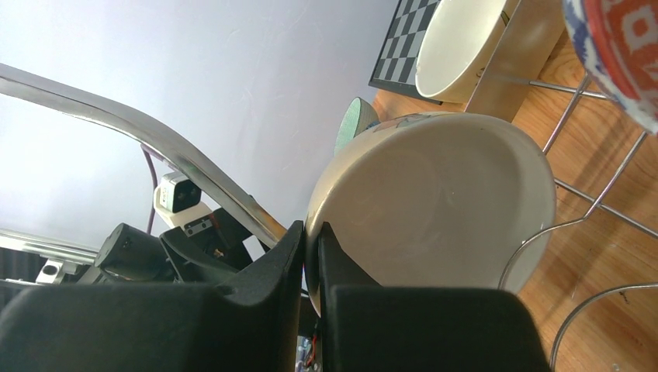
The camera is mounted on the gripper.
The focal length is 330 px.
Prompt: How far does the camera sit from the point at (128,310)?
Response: 3.2cm.

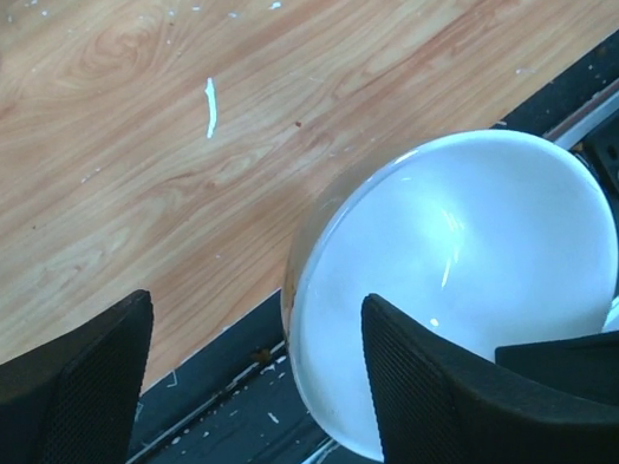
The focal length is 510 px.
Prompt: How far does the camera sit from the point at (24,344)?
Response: 26.5cm.

